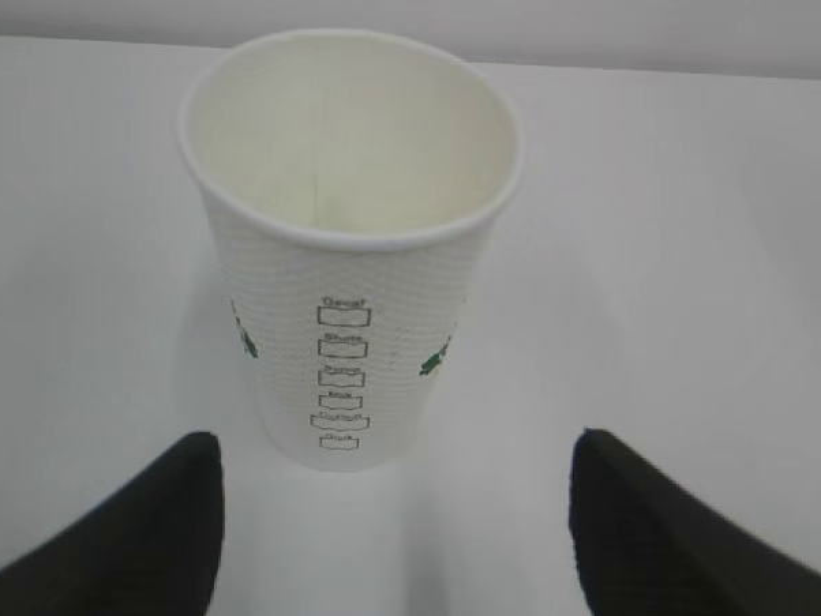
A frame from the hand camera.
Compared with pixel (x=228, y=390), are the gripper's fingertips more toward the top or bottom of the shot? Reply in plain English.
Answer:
The gripper's fingertips are closer to the bottom edge than pixel (x=228, y=390).
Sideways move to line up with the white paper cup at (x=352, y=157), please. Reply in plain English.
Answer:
Something like 0.013 m left.
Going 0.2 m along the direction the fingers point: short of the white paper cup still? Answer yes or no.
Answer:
no
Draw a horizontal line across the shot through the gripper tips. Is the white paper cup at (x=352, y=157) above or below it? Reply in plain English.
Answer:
The white paper cup at (x=352, y=157) appears above the gripper tips in the shot.
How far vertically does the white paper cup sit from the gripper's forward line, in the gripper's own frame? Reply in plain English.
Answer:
Around 0.040 m up, I think.
